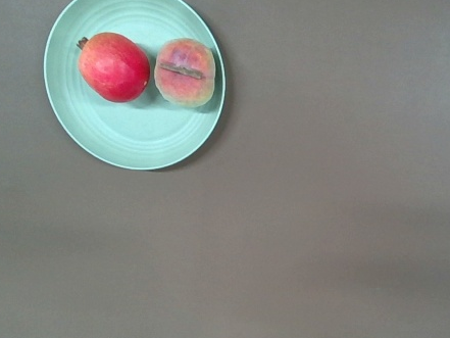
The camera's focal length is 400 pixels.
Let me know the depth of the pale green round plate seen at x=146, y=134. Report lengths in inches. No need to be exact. 21 in
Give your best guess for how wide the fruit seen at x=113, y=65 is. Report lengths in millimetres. 78 mm
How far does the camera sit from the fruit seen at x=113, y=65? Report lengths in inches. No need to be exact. 18 in
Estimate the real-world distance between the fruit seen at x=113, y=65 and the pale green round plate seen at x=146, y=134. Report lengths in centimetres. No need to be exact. 11 cm
